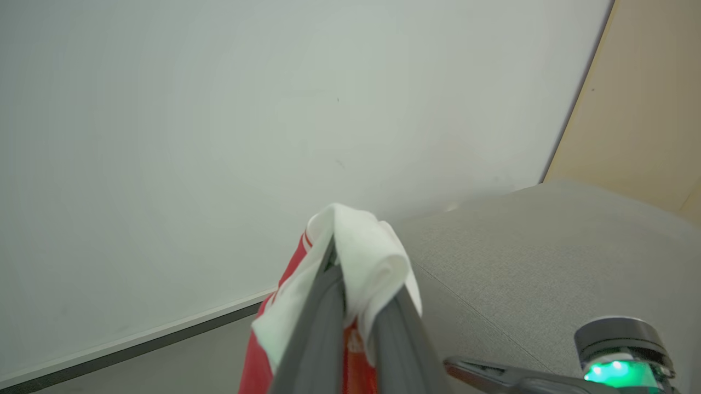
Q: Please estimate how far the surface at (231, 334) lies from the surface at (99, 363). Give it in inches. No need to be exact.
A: From the surface at (231, 334) to the surface at (99, 363) it is 11 in.
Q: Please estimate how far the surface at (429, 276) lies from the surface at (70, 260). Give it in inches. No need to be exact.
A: From the surface at (429, 276) to the surface at (70, 260) it is 27 in.
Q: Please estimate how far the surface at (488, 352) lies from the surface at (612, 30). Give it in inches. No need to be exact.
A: From the surface at (488, 352) to the surface at (612, 30) it is 60 in.
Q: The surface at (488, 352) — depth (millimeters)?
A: From the viewpoint of this photo, the surface at (488, 352) is 419 mm away.
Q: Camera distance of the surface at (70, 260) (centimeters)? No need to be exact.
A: The surface at (70, 260) appears at a camera distance of 49 cm.
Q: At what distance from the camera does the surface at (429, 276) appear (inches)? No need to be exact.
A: The depth of the surface at (429, 276) is 21 in.
